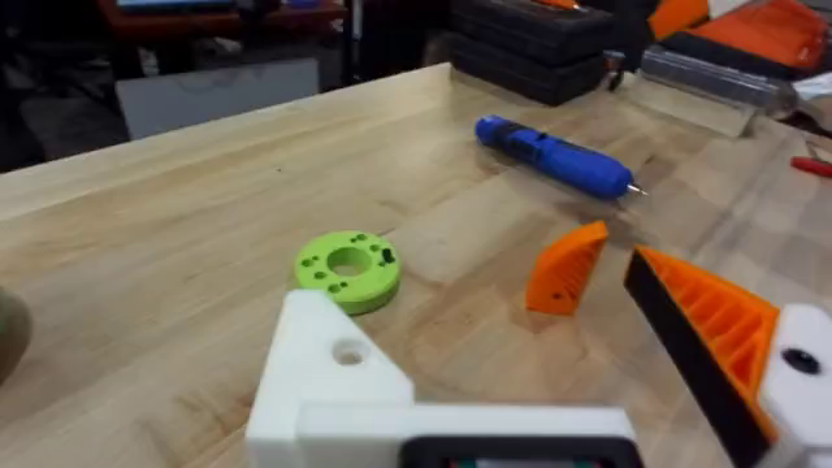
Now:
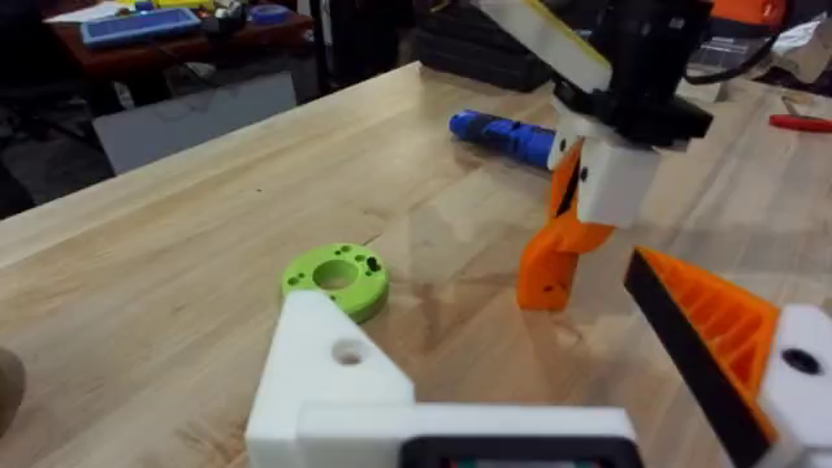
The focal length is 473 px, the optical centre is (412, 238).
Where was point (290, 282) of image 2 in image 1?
[304, 264]
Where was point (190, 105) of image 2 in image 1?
[213, 80]
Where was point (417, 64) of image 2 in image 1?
[448, 65]
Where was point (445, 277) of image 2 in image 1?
[457, 277]
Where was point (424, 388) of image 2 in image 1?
[425, 388]
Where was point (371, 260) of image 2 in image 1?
[385, 251]
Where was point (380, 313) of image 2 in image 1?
[391, 303]
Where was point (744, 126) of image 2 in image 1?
[766, 164]
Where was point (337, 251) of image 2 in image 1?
[352, 239]
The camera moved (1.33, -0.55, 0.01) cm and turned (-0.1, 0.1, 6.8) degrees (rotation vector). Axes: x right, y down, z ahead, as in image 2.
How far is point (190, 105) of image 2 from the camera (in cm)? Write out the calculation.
Same point in image 1: (213, 80)
Lens distortion: small
Without the rotation = (213, 80) rotated by (0.1, -0.1, -6.8) degrees = (195, 104)
Shift in x = 195 - 190 = 5 px, too small to triangulate
Estimated depth: about 148.3 cm
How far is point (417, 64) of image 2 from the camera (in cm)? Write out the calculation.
Same point in image 1: (448, 65)
Lens distortion: small
Without the rotation = (448, 65) rotated by (0.1, -0.1, -6.8) degrees = (426, 61)
Shift in x = 426 - 417 = 9 px, too small to triangulate
Estimated depth: about 88.6 cm
